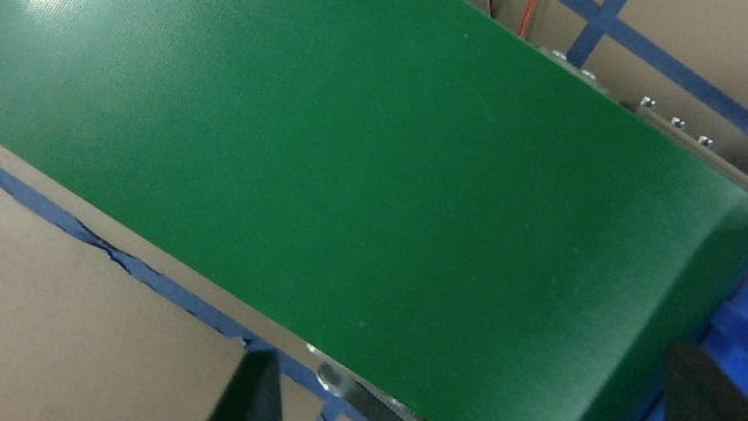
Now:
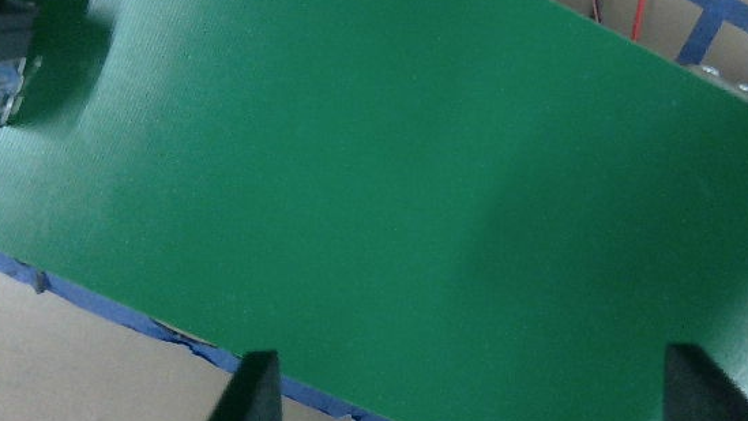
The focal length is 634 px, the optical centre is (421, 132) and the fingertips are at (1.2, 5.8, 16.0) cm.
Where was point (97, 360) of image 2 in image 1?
[24, 253]
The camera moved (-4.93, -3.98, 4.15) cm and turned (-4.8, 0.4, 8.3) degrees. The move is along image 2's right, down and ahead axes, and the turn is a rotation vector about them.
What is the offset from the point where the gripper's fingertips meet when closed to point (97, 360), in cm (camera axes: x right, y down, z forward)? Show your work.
In image 1: (24, 253)
Lens distortion: small
With the camera's turn undone = (24, 253) rotated by (4.8, -0.4, -8.3) degrees = (42, 255)
Parallax in y = 255 - 360 = -105 px
Pixels from centre = 255 - 132 = 123 px
Depth = (focal length * move down - pixels from centre * move ahead) / parallax = (634 * (-3.98) - 123 * 4.15) / (-105) = (-2523.32 - 510.45) / (-105) = -3033.77 / (-105) = 28.9 cm
Right of the camera = (x - centre x) * depth / focal length = (97 - 421) * 28.9 / 634 = -14.8 cm
Down from the camera = (y - centre y) * depth / focal length = (360 - 132) * 28.9 / 634 = 10.4 cm
Offset = (right, down, depth) - fingertips = (-14.8, 10.4, 28.9) - (1.2, 5.8, 16.0) = (-16.0, 4.6, 12.9) cm
Is that point where the fingertips would close? no
